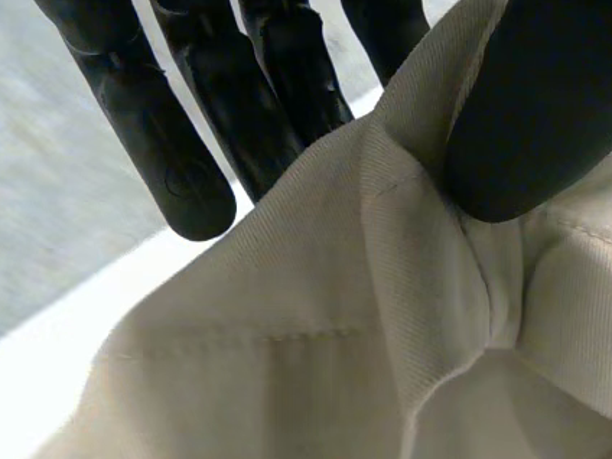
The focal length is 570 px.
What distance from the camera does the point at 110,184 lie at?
0.562 metres

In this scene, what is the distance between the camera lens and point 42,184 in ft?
1.758

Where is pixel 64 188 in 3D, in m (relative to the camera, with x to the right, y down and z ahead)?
(-0.223, -0.038, 0.544)

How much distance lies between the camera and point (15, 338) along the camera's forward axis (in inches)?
20.94

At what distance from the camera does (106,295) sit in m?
0.532

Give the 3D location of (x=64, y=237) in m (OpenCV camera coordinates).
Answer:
(-0.226, 0.008, 0.551)

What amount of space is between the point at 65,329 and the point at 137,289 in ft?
0.225

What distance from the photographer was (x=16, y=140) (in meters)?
0.520

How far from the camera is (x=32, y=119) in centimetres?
52.3

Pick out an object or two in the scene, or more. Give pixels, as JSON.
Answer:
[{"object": "garment", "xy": [322, 427]}]

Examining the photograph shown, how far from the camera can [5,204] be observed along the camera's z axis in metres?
0.525

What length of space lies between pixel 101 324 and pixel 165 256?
88 millimetres

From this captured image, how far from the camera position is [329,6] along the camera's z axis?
63.5 centimetres
